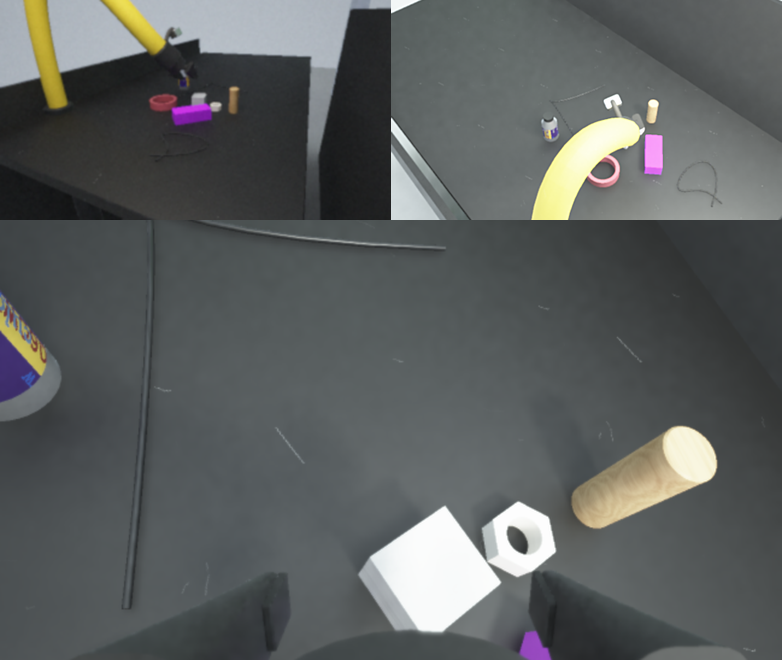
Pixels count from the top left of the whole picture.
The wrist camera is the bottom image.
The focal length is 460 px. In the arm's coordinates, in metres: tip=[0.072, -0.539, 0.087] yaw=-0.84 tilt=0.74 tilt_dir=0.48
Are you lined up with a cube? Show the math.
Cube: pixel (428, 575)
Where the gripper would land if lowered vertically: (364, 620)
Offset right in the picture: about 0.021 m
Offset up in the picture: about 0.015 m
Picture right, in the arm's axes = (cos(yaw), sin(yaw)) = (cos(-0.84), sin(-0.84)) = (0.667, -0.745)
Picture up, in the arm's axes = (-sin(yaw), cos(yaw)) = (0.745, 0.667)
Move = offset right * picture right + offset up * picture up = 0.021 * (0.667, -0.745) + 0.015 * (0.745, 0.667) = (0.025, -0.006) m
Target = tip + move = (0.072, -0.539) + (0.025, -0.006) = (0.097, -0.545) m
Length of the move = sqrt(0.025^2 + (-0.006)^2) = 0.026 m
Lined up (within 0.02 m)? 0.026 >= 0.02, so no
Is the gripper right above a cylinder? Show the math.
Cylinder: pixel (645, 477)
Where the gripper would land if lowered vertically: (364, 620)
Offset right in the picture: about 0.123 m
Offset up in the picture: about 0.061 m
Picture right, in the arm's axes = (cos(yaw), sin(yaw)) = (cos(-0.84), sin(-0.84)) = (0.667, -0.745)
Picture up, in the arm's axes = (-sin(yaw), cos(yaw)) = (0.745, 0.667)
Move = offset right * picture right + offset up * picture up = 0.123 * (0.667, -0.745) + 0.061 * (0.745, 0.667) = (0.127, -0.051) m
Target = tip + move = (0.072, -0.539) + (0.127, -0.051) = (0.199, -0.590) m
Length of the move = sqrt(0.127^2 + (-0.051)^2) = 0.137 m
Lined up (within 0.02 m)? 0.137 >= 0.02, so no
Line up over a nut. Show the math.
Nut: pixel (532, 534)
Where the gripper would land if lowered vertically: (364, 620)
Offset right in the picture: about 0.090 m
Offset up in the picture: about 0.045 m
Picture right, in the arm's axes = (cos(yaw), sin(yaw)) = (cos(-0.84), sin(-0.84)) = (0.667, -0.745)
Picture up, in the arm's axes = (-sin(yaw), cos(yaw)) = (0.745, 0.667)
Move = offset right * picture right + offset up * picture up = 0.090 * (0.667, -0.745) + 0.045 * (0.745, 0.667) = (0.094, -0.037) m
Target = tip + move = (0.072, -0.539) + (0.094, -0.037) = (0.166, -0.576) m
Length of the move = sqrt(0.094^2 + (-0.037)^2) = 0.101 m
Lined up already (within 0.02 m)? 0.101 >= 0.02, so no
